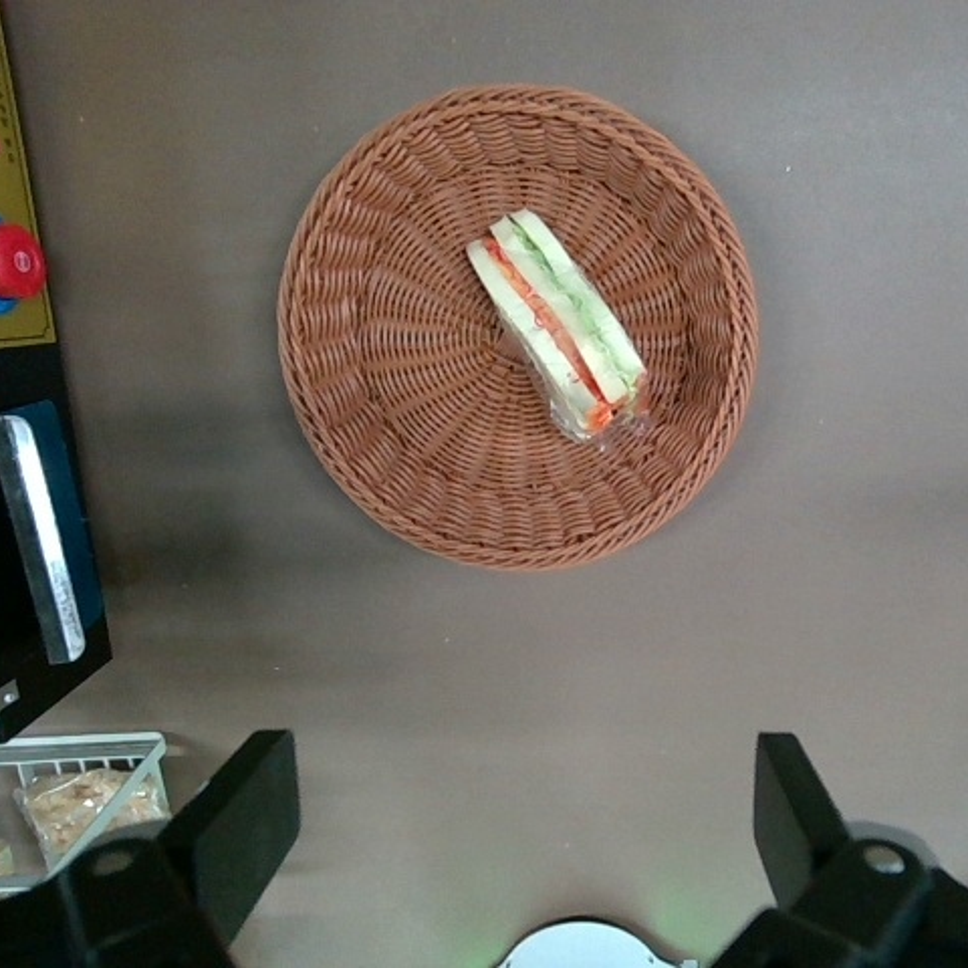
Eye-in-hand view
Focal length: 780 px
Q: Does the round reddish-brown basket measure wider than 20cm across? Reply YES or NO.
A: YES
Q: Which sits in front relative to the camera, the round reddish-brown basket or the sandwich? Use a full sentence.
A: In the comparison between the round reddish-brown basket and the sandwich, the closer to the camera is the sandwich.
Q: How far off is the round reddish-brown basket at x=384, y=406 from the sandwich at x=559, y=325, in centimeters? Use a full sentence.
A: As the crow flies, the sandwich to the round reddish-brown basket is 16.1cm.
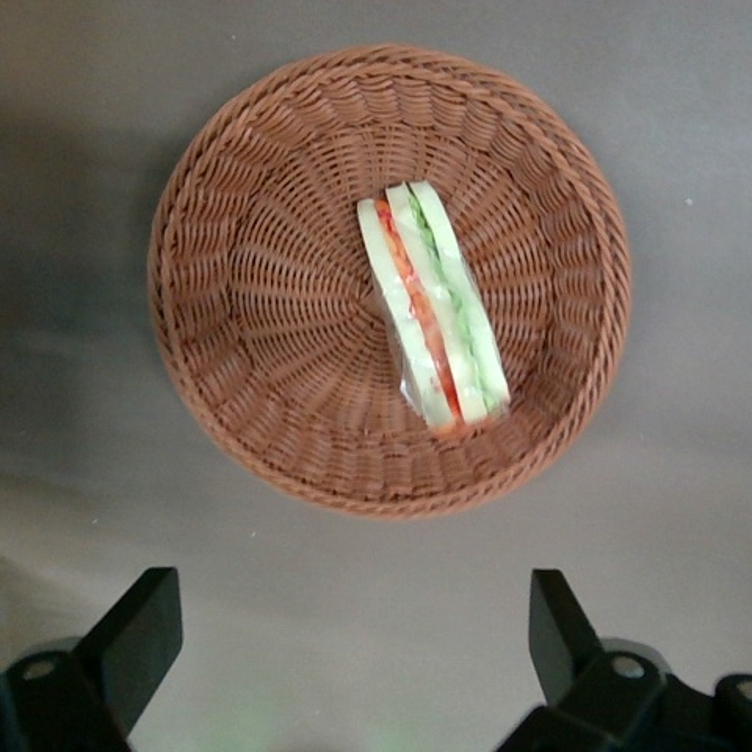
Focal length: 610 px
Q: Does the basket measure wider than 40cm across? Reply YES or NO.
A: NO
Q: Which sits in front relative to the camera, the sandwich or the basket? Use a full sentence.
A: In the comparison between the sandwich and the basket, the closer to the camera is the sandwich.
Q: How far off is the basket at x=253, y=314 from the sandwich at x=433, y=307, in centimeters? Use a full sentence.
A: As the crow flies, the sandwich to the basket is 15.1cm.
